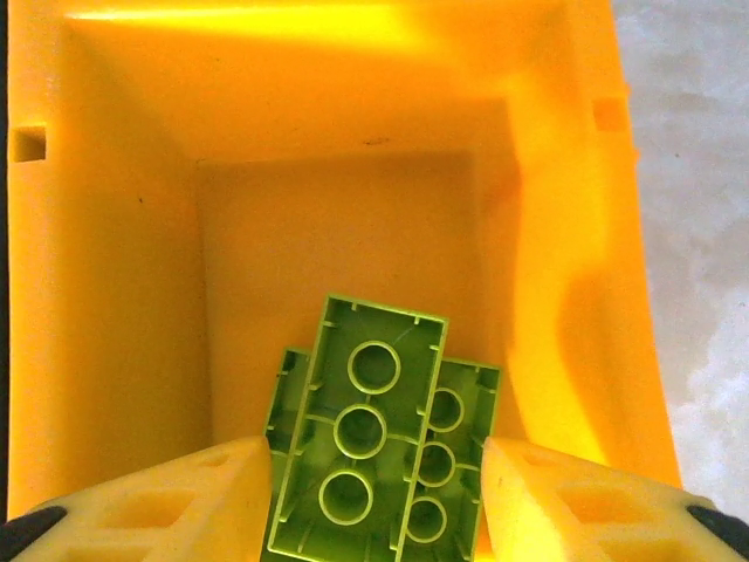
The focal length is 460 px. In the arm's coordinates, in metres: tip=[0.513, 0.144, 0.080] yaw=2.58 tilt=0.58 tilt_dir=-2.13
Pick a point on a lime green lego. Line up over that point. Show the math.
Lime green lego: pixel (378, 426)
Going straight down, the gripper lands at: (376, 439)
Error right in the image ≈ 0.001 m
Error up in the image ≈ 0.003 m
Image right, in the arm's axes = (cos(yaw), sin(yaw)) = (cos(2.58), sin(2.58)) = (-0.846, 0.533)
Image up, in the arm's axes = (-sin(yaw), cos(yaw)) = (-0.533, -0.846)
Move = error right × image right + error up × image up = 0.001 × (-0.846, 0.533) + 0.003 × (-0.533, -0.846) = (-0.002, -0.002) m
Target = tip + move = (0.513, 0.144) + (-0.002, -0.002) = (0.511, 0.142) m
Distance to move = √((-0.002)² + (-0.002)²) = 0.003 m
Lined up already (within 0.02 m)? 0.003 < 0.02, so yes
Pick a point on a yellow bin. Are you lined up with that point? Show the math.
Yellow bin: pixel (227, 163)
Going straight down, the gripper lands at: (376, 439)
Error right in the image ≈ -0.053 m
Error up in the image ≈ 0.087 m
Image right, in the arm's axes = (cos(yaw), sin(yaw)) = (cos(2.58), sin(2.58)) = (-0.846, 0.533)
Image up, in the arm's axes = (-sin(yaw), cos(yaw)) = (-0.533, -0.846)
Move = error right × image right + error up × image up = -0.053 × (-0.846, 0.533) + 0.087 × (-0.533, -0.846) = (-0.002, -0.102) m
Target = tip + move = (0.513, 0.144) + (-0.002, -0.102) = (0.511, 0.042) m
Distance to move = √((-0.002)² + (-0.102)²) = 0.102 m
Lined up (within 0.02 m)? 0.102 ≥ 0.02, so no
